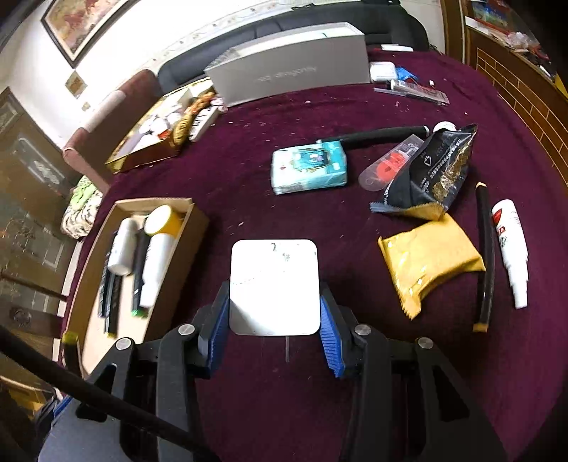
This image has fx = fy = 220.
Depth reading at the teal tissue pack seen at (308, 166)?
Answer:
9 inches
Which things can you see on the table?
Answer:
Open cardboard box with bottles, grey box, teal and white pack, yellow packet, black packet, pens or markers, red and white tube, white square object
The point at (452, 155) — depth?
Answer:
5 inches
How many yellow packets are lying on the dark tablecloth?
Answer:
One
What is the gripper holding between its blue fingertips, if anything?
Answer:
A white square object with rounded corners
Along the viewing direction, how far away is the black snack bag seen at (437, 171)?
Answer:
5 inches
